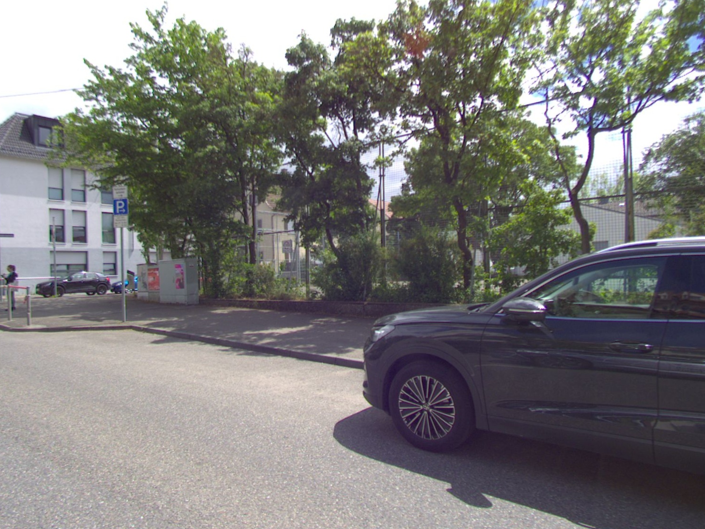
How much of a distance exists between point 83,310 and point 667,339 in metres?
17.2

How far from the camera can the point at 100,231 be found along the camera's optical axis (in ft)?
109

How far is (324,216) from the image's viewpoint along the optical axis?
13.1 m

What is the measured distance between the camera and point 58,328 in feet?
36.7

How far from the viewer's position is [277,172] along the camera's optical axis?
15.5 meters

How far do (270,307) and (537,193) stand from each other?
25.7ft

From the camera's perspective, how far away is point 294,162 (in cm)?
1409

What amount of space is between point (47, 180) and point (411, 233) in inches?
1160

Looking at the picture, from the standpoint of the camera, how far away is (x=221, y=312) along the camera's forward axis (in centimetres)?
1422

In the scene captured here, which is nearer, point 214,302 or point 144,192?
point 214,302

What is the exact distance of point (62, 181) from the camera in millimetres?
31535

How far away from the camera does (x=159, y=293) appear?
17.0 meters

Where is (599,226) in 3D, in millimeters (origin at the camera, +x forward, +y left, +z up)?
(9588, -4821, 728)

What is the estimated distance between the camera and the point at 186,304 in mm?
15688

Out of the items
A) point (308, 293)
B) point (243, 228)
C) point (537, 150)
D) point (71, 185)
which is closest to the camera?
point (537, 150)

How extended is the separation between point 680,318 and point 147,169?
612 inches

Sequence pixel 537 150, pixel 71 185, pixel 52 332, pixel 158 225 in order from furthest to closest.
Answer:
1. pixel 71 185
2. pixel 158 225
3. pixel 52 332
4. pixel 537 150

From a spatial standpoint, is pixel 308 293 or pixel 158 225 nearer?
pixel 308 293

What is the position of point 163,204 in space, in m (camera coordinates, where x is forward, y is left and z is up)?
(17.02, 7.01, 2.15)

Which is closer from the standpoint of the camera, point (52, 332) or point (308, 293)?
point (52, 332)

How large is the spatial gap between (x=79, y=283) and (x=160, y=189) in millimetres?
16600

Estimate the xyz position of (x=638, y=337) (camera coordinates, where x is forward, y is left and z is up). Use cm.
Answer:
(303, -175, -44)

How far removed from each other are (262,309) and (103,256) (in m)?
25.1
